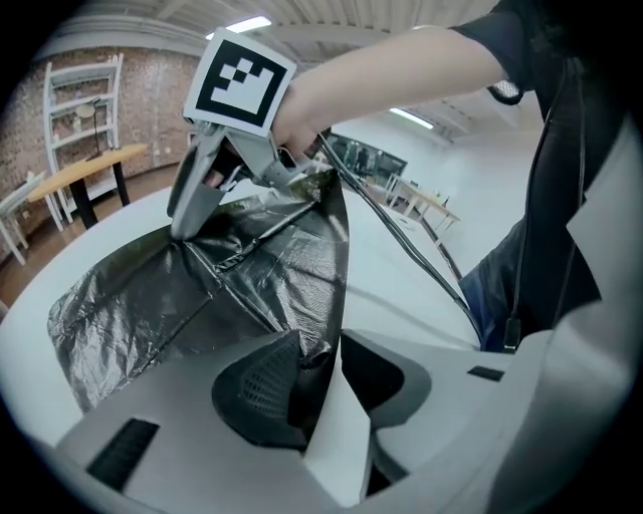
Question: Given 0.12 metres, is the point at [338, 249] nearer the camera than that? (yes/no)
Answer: No

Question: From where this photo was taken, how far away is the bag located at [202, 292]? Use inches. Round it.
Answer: About 4 inches

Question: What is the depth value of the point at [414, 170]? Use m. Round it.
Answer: About 4.04 metres

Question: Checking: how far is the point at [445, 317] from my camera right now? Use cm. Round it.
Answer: About 17 centimetres

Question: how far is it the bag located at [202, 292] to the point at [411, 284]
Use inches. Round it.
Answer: About 10 inches

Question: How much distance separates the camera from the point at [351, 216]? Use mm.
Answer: About 320 millimetres

